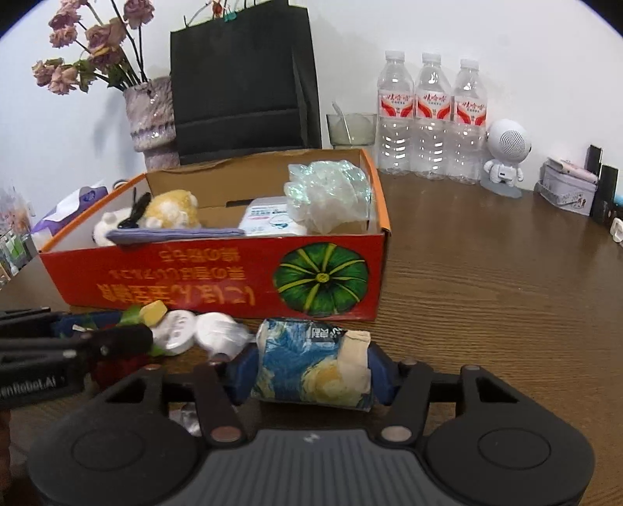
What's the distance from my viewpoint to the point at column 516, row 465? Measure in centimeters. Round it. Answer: about 4cm
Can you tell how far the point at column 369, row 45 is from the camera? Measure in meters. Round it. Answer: about 0.38m
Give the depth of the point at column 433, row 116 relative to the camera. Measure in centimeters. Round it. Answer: about 38cm
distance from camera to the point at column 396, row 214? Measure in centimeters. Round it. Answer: about 34cm
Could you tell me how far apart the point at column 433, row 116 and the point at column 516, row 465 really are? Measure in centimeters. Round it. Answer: about 48cm
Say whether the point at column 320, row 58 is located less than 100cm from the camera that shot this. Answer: yes
